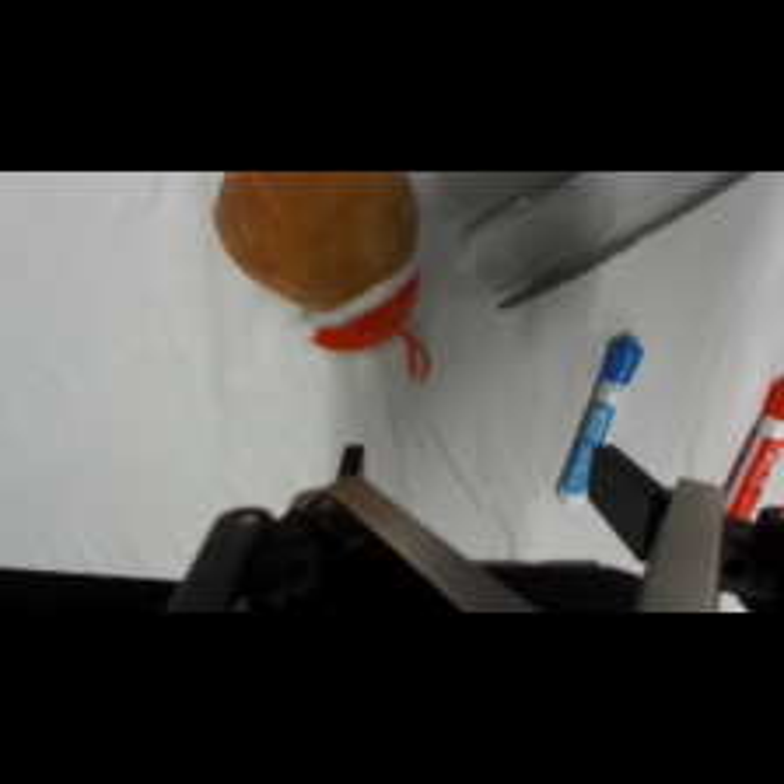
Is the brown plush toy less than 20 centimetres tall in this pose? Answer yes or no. yes
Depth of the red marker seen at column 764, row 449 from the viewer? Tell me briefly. Depth: 29.2 centimetres.
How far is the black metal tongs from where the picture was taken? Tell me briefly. It's roughly 26.3 centimetres from the lens.
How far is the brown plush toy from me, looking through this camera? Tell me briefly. It's roughly 20.1 centimetres from the lens.
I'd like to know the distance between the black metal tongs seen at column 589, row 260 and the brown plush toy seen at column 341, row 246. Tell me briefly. Close to 15.9 centimetres.
